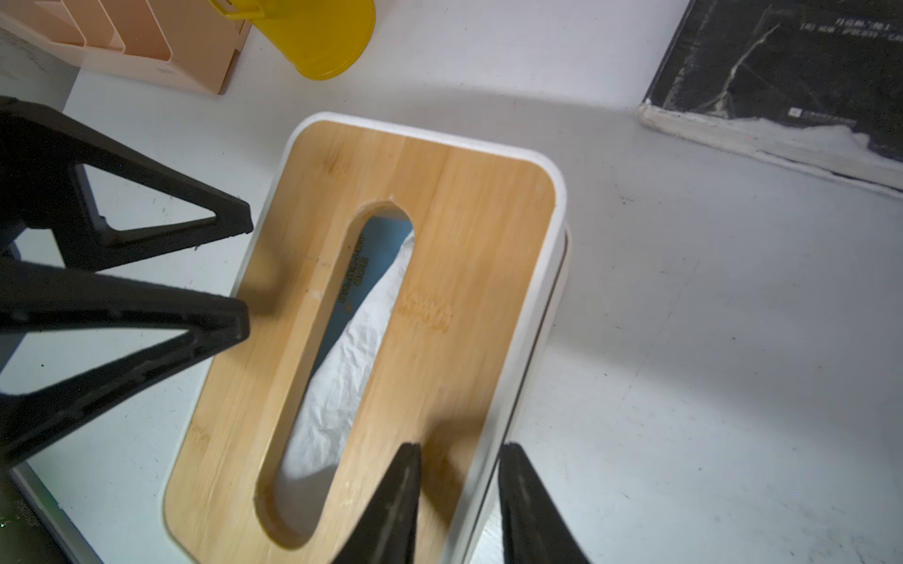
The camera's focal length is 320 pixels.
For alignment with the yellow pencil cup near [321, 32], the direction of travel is left.
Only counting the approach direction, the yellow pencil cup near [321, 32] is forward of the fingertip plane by 237 mm.
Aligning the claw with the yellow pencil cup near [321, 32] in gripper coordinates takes 107 mm left and 139 mm up.
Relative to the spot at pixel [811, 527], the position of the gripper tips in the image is higher.
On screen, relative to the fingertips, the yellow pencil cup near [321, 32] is higher.
